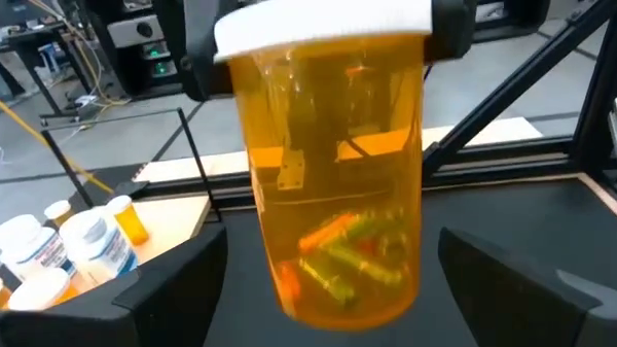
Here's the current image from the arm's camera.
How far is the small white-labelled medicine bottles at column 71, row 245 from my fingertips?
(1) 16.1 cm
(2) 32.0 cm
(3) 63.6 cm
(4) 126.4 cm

(2)

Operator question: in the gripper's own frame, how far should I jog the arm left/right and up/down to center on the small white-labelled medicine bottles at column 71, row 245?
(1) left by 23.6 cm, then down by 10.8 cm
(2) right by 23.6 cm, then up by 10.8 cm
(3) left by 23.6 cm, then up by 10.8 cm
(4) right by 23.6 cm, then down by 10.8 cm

(1)

